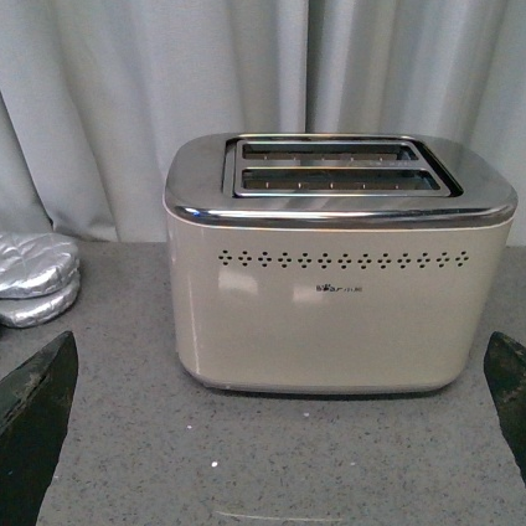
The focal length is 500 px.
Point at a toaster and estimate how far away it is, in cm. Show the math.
Position in the image: (334, 258)
Edge pixels: (170, 264), (498, 264)
Size in the image = 498 - 170 = 328 px
Actual size ≈ 23.0 cm
Depth = focal length × actual size / size in the image = 500 × 23.0 / 328 = 35.1 cm
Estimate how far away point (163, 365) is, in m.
0.443
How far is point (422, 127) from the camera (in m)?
0.561
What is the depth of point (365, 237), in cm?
32.1
